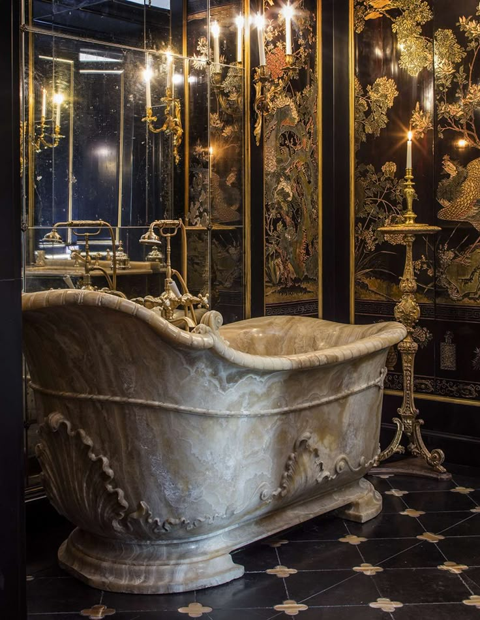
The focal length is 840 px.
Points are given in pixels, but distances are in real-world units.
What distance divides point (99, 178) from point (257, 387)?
110 centimetres

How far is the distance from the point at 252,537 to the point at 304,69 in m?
2.49

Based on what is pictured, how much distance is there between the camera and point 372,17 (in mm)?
4438

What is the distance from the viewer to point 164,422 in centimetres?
265

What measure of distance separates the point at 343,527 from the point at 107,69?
6.74ft

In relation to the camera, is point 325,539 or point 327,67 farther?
point 327,67

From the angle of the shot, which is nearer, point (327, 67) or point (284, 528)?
point (284, 528)

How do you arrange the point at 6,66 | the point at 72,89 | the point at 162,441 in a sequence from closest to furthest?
the point at 6,66, the point at 162,441, the point at 72,89

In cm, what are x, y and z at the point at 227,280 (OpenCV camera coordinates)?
(-6, -14, 399)

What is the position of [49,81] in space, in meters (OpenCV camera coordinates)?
(-0.71, -0.85, 3.13)

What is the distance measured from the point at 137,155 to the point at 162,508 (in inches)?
59.3

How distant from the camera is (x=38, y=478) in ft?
10.8

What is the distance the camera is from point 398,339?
340 centimetres

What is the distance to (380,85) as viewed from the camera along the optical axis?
4438mm

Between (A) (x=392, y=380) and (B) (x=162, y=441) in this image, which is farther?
(A) (x=392, y=380)

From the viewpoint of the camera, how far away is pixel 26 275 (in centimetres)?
313

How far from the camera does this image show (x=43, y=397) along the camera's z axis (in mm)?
2777

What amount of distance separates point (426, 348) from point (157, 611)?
2302 millimetres

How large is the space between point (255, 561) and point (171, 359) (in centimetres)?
89

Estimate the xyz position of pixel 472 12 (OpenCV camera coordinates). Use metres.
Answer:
(1.13, -1.45, 4.10)

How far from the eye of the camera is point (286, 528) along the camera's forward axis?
3.17m

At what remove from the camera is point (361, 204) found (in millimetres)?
4547

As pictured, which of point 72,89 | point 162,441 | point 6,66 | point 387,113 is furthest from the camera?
point 387,113
